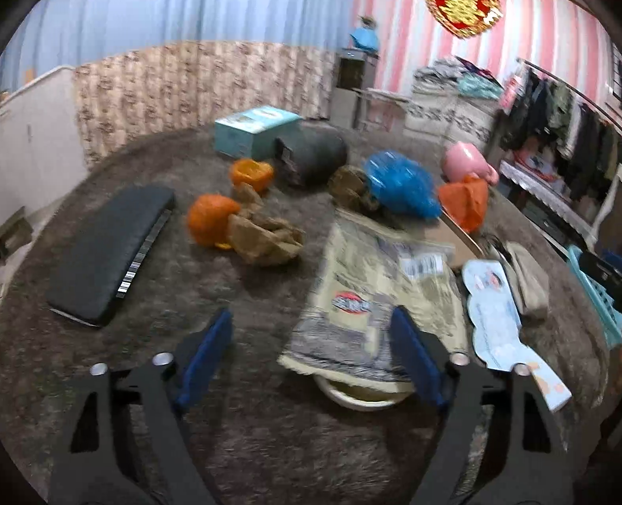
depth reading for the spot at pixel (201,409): 9 centimeters.
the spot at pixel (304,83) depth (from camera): 228 centimeters.
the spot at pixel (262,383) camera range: 11 centimeters.
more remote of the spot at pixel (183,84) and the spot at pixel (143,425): The spot at pixel (183,84).
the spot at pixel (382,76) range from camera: 218 centimeters.
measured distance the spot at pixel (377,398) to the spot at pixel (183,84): 237 centimeters.
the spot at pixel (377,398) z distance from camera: 9 centimeters.
